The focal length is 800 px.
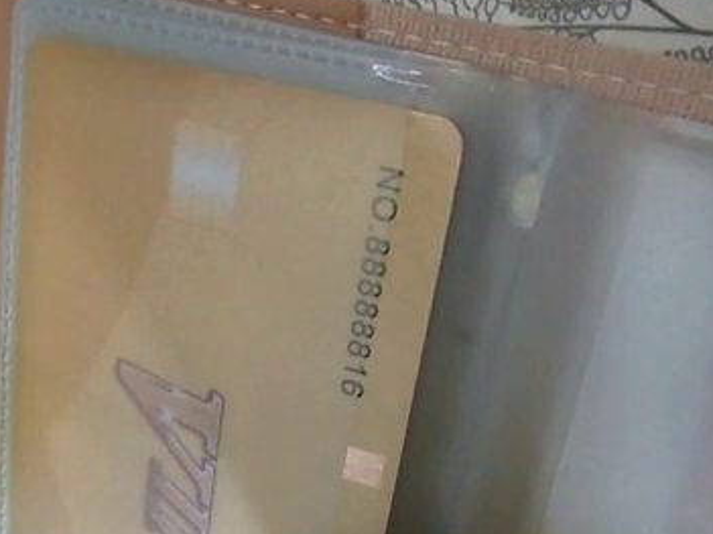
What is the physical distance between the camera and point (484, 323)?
0.286ft

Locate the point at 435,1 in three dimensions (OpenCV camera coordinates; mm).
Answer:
(8, -28, 85)

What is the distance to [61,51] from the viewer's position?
0.329ft

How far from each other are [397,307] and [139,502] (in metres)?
0.05

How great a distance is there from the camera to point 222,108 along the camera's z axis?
0.09 meters

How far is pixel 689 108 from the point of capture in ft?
0.25

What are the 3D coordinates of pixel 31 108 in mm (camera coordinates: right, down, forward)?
(-41, -20, 103)

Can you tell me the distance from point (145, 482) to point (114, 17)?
5.8 centimetres

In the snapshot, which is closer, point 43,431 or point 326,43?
point 326,43

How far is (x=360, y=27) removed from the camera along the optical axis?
8.9 centimetres

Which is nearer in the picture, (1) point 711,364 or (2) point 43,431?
(1) point 711,364

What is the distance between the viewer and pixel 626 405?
3.21 inches

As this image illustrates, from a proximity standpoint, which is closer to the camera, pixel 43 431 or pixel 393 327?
pixel 393 327

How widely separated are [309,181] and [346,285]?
0.039ft

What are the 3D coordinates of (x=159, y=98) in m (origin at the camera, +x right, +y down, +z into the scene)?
(-0.023, -0.019, 0.094)

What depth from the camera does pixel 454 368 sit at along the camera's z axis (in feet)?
0.29

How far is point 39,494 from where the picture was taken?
0.11m

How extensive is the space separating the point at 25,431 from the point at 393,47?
0.07 m

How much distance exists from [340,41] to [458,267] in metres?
0.03

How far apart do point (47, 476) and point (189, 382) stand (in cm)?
2.9

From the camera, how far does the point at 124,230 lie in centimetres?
9.8
